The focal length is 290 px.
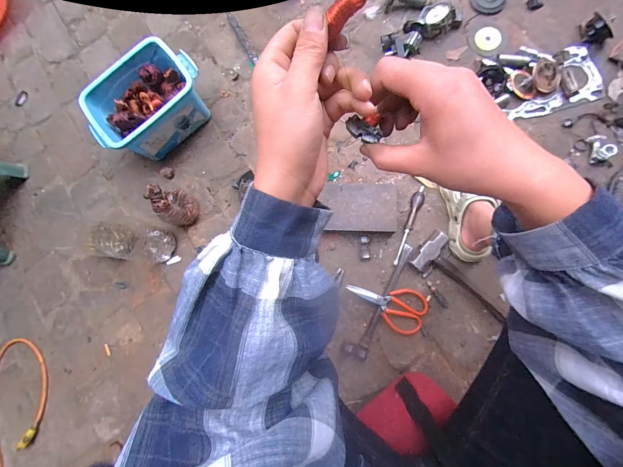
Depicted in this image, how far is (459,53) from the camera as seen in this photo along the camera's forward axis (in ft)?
2.563

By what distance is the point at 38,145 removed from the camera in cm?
91.1

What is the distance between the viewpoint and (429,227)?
2.439 feet

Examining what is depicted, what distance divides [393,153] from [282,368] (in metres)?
0.184

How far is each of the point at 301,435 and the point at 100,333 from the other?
2.737 ft

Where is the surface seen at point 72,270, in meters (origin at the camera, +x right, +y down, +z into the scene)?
(-0.684, 0.106, 0.844)

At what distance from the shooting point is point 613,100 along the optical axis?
27.62 inches

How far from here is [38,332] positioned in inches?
32.72

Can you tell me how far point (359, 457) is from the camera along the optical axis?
35.6 cm

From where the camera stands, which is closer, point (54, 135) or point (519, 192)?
point (519, 192)

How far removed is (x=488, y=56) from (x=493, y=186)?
777mm

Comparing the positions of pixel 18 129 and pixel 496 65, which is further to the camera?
pixel 18 129

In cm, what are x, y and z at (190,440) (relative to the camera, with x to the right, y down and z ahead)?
(-8.7, 14.9, 21.1)

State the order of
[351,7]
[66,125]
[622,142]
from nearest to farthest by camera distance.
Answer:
[351,7], [622,142], [66,125]

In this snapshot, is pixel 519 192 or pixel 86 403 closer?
pixel 519 192

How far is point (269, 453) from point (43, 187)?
108.2 cm

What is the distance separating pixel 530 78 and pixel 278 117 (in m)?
0.836

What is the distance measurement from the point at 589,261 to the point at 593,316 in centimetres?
4.7

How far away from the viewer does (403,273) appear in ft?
2.418

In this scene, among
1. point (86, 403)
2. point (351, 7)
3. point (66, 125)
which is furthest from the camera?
point (66, 125)

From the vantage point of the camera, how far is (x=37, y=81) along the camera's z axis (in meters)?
0.928

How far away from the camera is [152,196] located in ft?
2.421

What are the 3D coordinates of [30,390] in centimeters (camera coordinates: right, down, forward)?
(-78.5, 44.0, 82.3)
